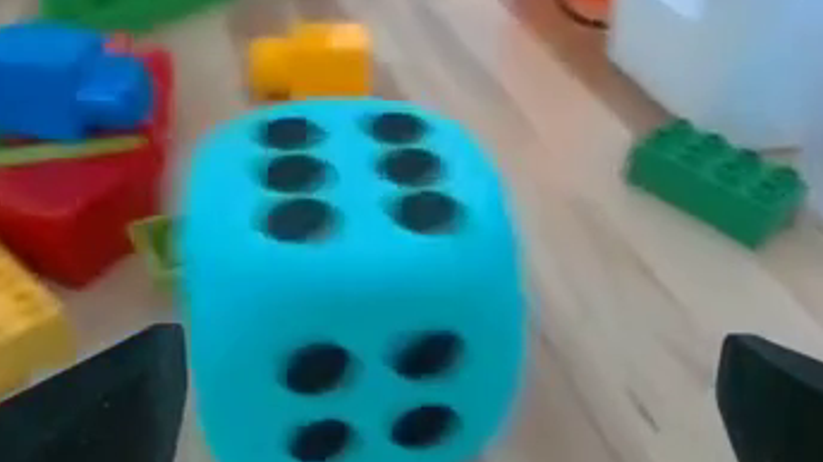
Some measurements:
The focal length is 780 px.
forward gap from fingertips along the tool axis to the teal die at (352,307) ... 5.3 cm.
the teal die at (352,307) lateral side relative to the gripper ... Left.
